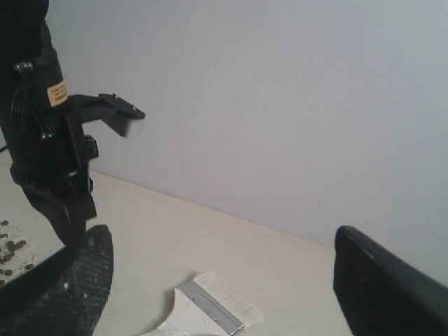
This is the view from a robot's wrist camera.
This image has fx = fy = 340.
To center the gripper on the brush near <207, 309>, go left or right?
My answer: left.
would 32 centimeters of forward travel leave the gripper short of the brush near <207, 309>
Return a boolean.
false
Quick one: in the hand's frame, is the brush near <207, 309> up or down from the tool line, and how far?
You'd move 27.4 centimeters down.
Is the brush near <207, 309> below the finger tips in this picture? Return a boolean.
True.
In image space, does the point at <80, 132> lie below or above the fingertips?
In the photo, the point at <80, 132> is above the fingertips.
